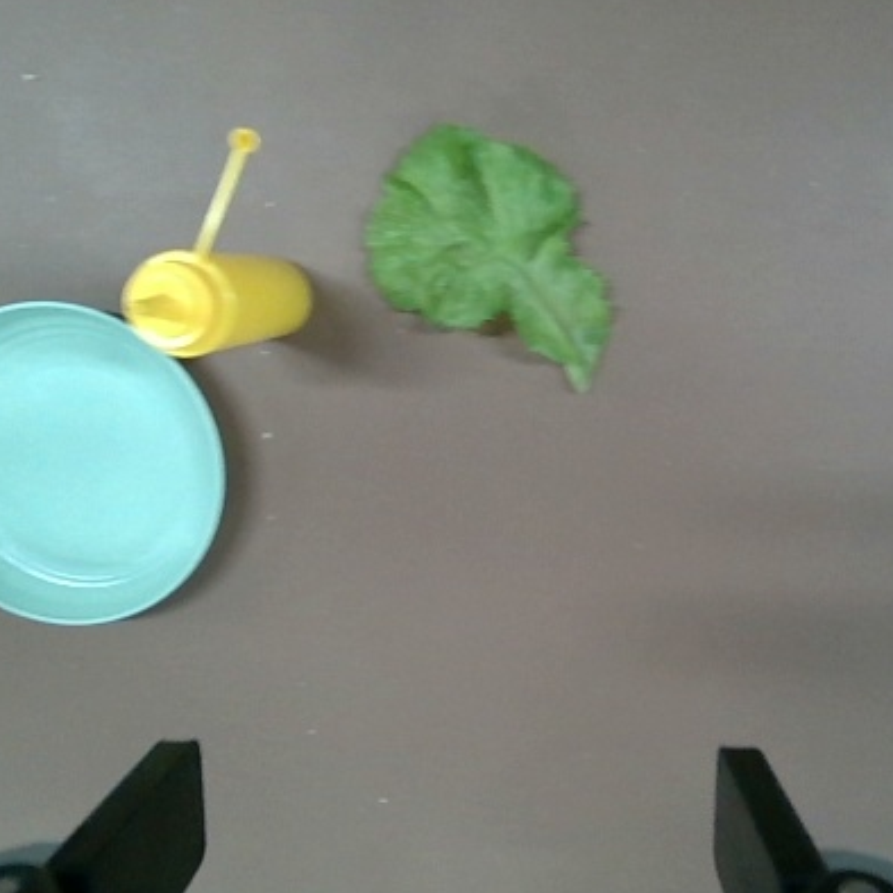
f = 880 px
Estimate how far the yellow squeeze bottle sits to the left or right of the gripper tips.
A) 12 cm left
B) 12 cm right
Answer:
A)
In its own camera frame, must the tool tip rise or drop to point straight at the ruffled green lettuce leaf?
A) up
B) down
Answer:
A)
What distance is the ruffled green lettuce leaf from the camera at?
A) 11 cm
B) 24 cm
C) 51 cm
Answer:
C)
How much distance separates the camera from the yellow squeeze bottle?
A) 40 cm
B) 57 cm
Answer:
A)
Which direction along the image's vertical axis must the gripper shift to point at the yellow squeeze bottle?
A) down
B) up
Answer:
B)
